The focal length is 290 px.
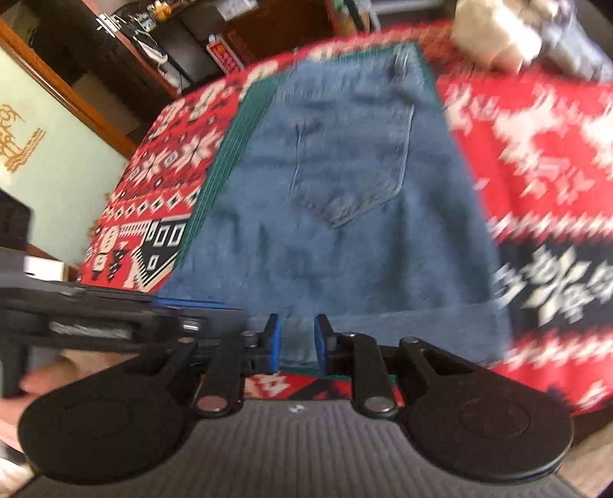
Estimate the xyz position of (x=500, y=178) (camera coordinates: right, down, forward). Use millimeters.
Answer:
(176, -63, 193)

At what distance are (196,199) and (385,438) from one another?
36.6cm

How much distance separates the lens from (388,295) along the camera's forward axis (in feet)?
0.61

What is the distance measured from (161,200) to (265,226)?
0.24 metres

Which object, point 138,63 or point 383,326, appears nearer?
point 383,326

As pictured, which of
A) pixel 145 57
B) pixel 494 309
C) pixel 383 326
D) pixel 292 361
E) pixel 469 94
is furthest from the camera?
pixel 145 57

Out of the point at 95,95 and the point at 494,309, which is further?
the point at 95,95

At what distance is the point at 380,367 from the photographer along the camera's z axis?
0.233ft

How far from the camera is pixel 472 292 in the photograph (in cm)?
15.3

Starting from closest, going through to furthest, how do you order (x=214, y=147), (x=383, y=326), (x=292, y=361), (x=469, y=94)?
1. (x=383, y=326)
2. (x=292, y=361)
3. (x=469, y=94)
4. (x=214, y=147)

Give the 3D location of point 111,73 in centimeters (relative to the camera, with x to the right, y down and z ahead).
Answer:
(-163.8, -158.1, 174.7)

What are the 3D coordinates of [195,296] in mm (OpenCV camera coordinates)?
(-96, 43, 258)

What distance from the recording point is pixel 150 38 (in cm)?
117.0

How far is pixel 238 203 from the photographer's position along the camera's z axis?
277 millimetres

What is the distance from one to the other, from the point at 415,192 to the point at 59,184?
4.926ft

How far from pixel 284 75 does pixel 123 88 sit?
2.46 meters

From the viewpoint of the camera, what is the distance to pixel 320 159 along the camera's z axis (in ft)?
0.87

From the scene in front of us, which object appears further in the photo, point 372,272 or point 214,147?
point 214,147

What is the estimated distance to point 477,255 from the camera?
0.16 m

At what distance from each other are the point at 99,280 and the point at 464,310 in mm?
513

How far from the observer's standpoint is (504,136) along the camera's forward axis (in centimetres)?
20.5

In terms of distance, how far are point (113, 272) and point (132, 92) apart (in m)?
2.44

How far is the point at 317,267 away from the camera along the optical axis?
0.22 metres
